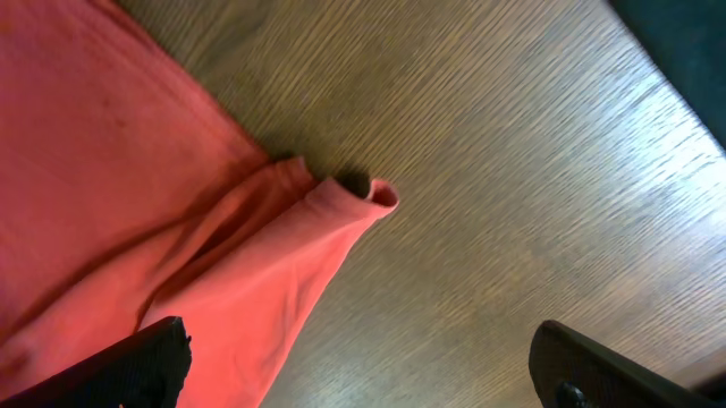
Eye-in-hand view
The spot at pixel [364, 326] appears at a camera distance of 8.9 inches.
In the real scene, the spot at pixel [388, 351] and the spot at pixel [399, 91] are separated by 6.2 inches, point to point.
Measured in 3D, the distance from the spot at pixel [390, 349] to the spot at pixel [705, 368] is 7.0 inches.
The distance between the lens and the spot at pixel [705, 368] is 8.2 inches.
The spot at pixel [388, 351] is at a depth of 9.1 inches.
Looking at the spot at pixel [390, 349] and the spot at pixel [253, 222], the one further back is the spot at pixel [390, 349].
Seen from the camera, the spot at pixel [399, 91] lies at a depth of 6.9 inches.
